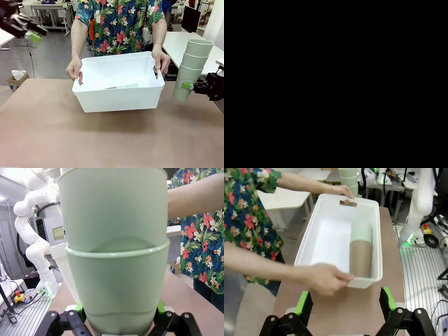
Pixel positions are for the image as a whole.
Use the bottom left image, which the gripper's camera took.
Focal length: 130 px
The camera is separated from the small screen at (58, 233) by 320.1 cm.
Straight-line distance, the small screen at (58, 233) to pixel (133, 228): 353.2 cm.
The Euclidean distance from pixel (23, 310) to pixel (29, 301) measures 8.8 cm.
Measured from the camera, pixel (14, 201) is 317.8 cm away.
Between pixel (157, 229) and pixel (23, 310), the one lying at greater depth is pixel (23, 310).
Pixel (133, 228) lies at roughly 6.1 cm from the camera.
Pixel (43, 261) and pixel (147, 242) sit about 87.7 cm from each other.
